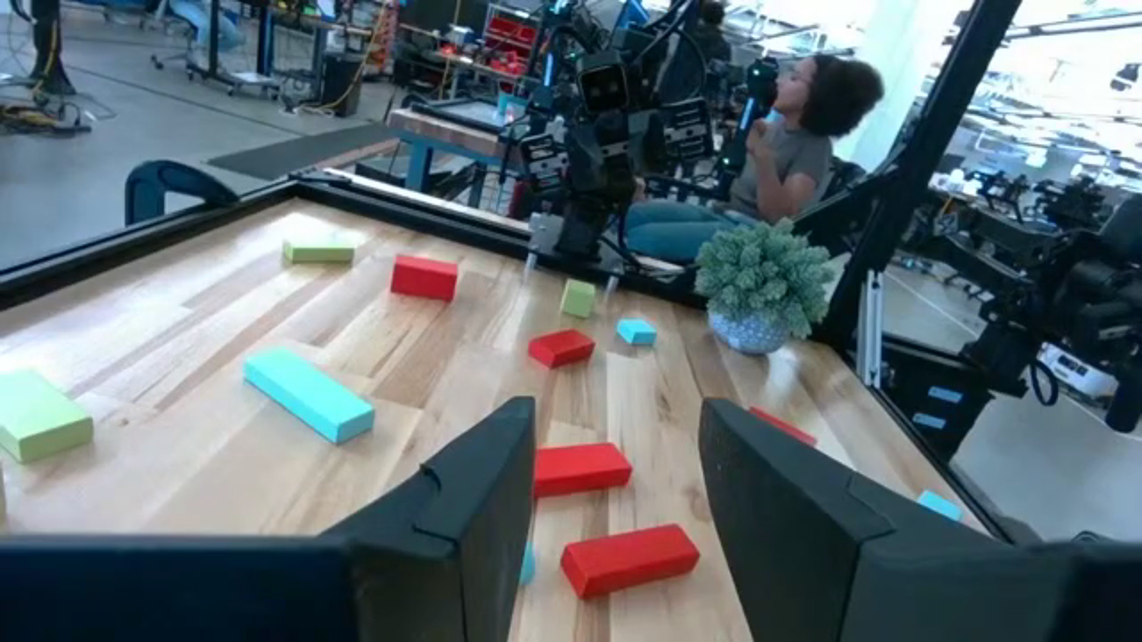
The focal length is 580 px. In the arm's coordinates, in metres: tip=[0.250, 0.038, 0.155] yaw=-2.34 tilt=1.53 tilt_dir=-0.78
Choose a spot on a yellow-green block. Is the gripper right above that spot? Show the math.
Yellow-green block: pixel (45, 421)
Spot straight below the gripper: below the image
Offset right in the image ≈ -0.237 m
Offset up in the image ≈ 0.145 m
Image right, in the arm's axes = (cos(yaw), sin(yaw)) = (cos(-2.34), sin(-2.34)) = (-0.696, -0.718)
Image up, in the arm's axes = (-sin(yaw), cos(yaw)) = (0.718, -0.696)
Move = offset right · image right + offset up · image up = -0.237 · (-0.696, -0.718) + 0.145 · (0.718, -0.696) = (0.269, 0.069) m
Target = tip + move = (0.250, 0.038) + (0.269, 0.069) = (0.519, 0.107) m
Distance to move = √(0.269² + 0.069²) = 0.278 m
Lined up (within 0.02 m)? 0.278 ≥ 0.02, so no
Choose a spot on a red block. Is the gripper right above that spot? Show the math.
Red block: pixel (616, 562)
Spot straight below the gripper: below the image
Offset right in the image ≈ 0.053 m
Offset up in the image ≈ 0.135 m
Image right, in the arm's axes = (cos(yaw), sin(yaw)) = (cos(-2.34), sin(-2.34)) = (-0.696, -0.718)
Image up, in the arm's axes = (-sin(yaw), cos(yaw)) = (0.718, -0.696)
Move = offset right · image right + offset up · image up = 0.053 · (-0.696, -0.718) + 0.135 · (0.718, -0.696) = (0.060, -0.132) m
Target = tip + move = (0.250, 0.038) + (0.060, -0.132) = (0.310, -0.094) m
Distance to move = √(0.060² + (-0.132)²) = 0.145 m
Lined up (within 0.02 m)? 0.145 ≥ 0.02, so no
